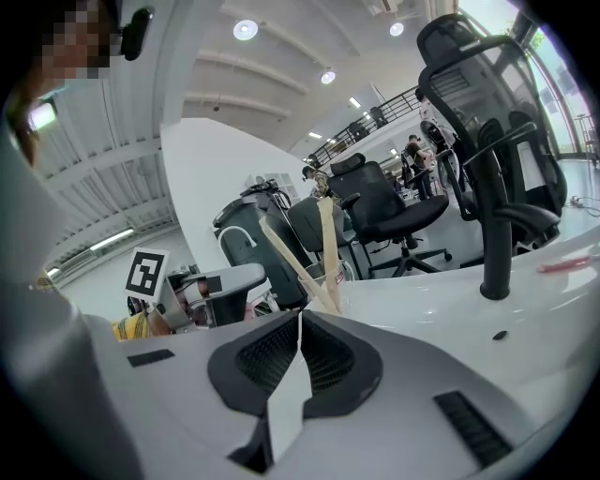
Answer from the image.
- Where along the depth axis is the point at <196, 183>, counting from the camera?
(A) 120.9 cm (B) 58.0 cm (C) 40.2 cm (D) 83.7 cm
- A
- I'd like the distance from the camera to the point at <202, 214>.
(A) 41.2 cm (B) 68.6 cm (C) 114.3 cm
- C
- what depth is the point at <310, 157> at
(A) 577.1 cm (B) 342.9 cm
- A
